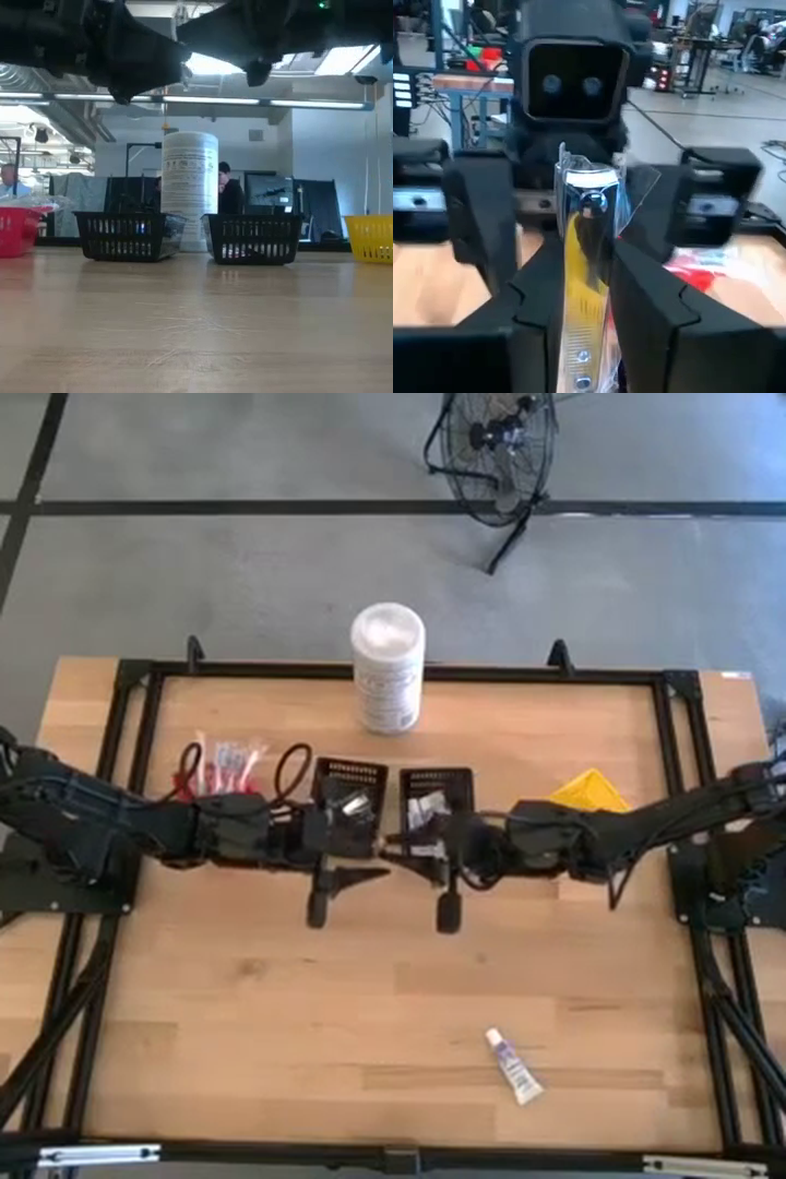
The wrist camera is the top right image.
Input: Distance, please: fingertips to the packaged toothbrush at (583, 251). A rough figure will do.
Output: 1 centimeter away.
